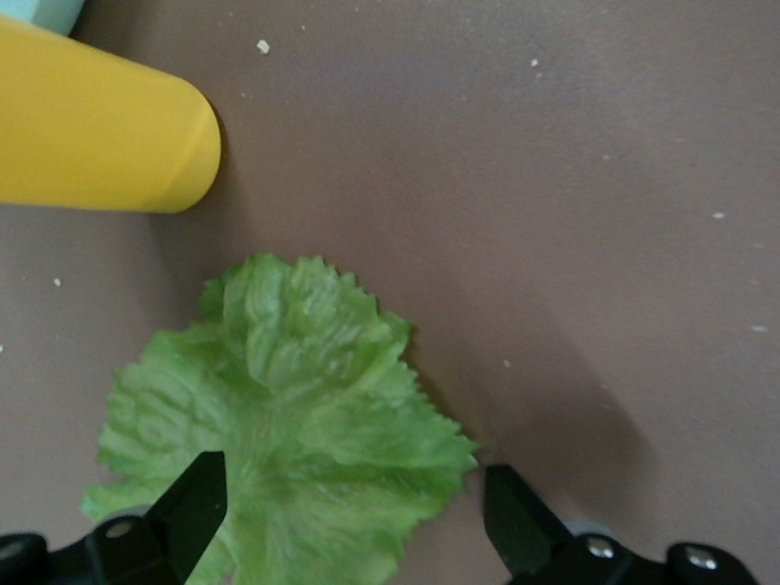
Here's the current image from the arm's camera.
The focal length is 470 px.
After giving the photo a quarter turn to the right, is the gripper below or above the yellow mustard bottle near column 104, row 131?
below
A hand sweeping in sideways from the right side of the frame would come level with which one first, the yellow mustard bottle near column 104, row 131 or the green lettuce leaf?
the green lettuce leaf
